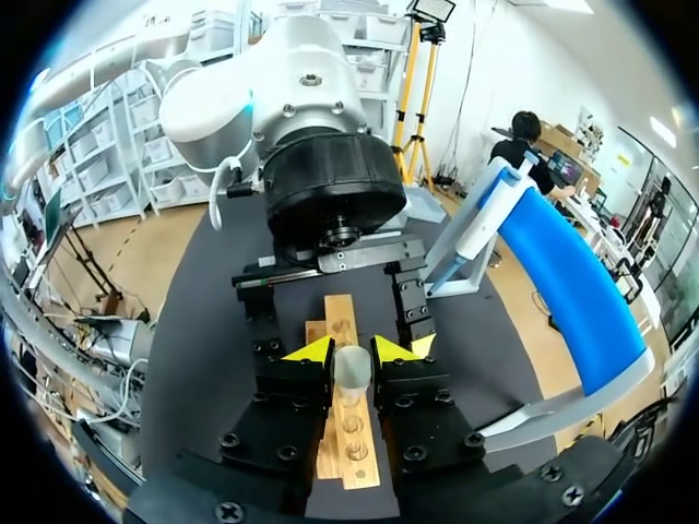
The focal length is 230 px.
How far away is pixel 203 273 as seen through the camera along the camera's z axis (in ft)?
1.33

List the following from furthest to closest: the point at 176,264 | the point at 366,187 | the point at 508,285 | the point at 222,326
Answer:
the point at 508,285
the point at 176,264
the point at 222,326
the point at 366,187

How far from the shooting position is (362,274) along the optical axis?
0.44m

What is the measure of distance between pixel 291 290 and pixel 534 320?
66.46 inches

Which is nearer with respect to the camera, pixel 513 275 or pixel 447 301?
pixel 447 301

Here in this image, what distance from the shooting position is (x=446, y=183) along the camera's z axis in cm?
245.4

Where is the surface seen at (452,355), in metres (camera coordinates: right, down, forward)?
(0.161, 0.164, 0.326)

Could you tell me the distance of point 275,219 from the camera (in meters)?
0.09

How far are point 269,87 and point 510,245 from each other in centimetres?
27.5

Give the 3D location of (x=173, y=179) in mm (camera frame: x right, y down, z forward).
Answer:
(-1688, -703, 1576)

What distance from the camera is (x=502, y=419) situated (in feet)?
0.75

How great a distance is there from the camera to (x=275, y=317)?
0.14 meters

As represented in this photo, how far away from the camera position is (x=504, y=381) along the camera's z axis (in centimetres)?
28.5

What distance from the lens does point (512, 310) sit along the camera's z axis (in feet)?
4.26

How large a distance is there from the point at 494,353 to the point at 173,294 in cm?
62.2

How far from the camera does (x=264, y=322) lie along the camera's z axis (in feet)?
0.45

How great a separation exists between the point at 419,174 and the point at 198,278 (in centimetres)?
241.0

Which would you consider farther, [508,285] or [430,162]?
[430,162]

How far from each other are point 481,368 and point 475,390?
4.1 cm

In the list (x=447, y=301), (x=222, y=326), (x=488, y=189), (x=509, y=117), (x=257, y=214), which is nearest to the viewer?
(x=488, y=189)

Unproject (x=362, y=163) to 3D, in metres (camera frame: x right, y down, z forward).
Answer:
(0.003, -0.035, 0.084)

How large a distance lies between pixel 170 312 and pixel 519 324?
5.749 ft

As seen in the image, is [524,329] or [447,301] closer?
[447,301]
